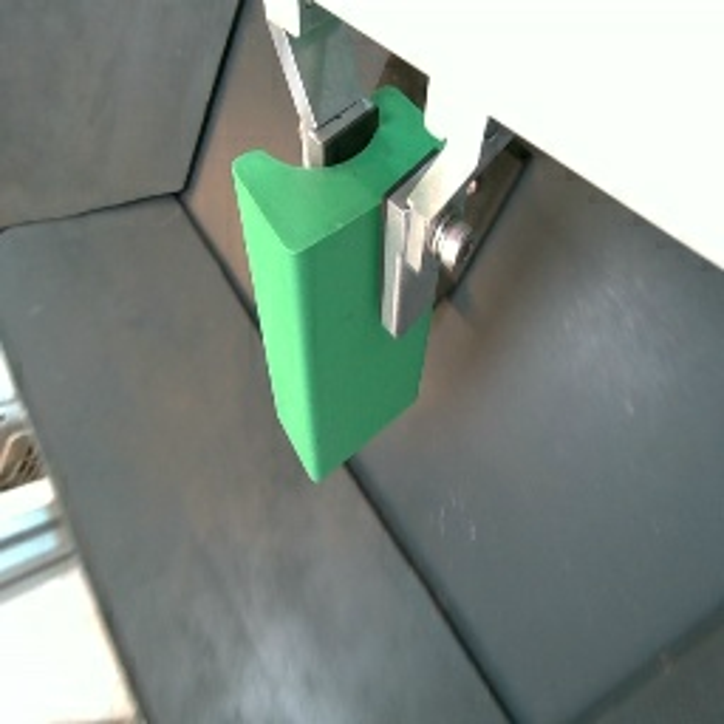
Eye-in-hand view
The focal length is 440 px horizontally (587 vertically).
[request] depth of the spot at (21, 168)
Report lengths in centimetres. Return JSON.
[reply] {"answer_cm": 46.6}
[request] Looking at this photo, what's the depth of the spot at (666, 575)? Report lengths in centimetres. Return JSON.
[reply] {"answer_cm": 25.3}
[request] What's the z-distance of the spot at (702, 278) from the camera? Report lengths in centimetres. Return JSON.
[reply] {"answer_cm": 23.3}
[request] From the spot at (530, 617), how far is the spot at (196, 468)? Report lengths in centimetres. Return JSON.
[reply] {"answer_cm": 27.6}
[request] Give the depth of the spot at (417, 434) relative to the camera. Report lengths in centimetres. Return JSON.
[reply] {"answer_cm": 34.1}
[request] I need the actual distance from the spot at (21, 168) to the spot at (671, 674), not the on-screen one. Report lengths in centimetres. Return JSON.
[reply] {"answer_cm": 64.4}
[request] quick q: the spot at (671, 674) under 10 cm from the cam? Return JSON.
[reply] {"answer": false}
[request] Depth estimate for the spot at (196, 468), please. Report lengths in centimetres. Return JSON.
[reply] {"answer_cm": 37.9}
